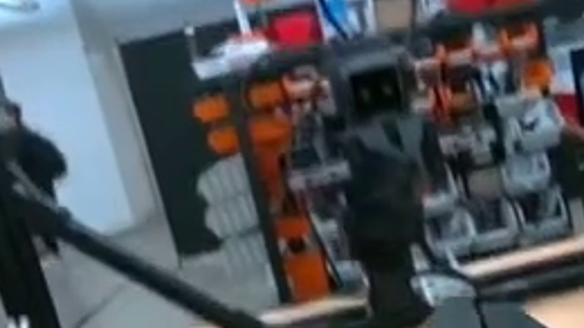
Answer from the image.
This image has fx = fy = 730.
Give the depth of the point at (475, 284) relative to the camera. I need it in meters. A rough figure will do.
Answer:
0.76 m
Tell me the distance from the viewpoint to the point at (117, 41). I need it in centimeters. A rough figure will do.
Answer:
478 cm
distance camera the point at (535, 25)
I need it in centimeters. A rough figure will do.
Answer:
228 cm
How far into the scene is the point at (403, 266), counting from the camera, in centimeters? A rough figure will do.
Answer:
74 cm
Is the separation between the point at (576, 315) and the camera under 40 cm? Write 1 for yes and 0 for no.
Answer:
0
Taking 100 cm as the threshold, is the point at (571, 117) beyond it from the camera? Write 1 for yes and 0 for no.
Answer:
1
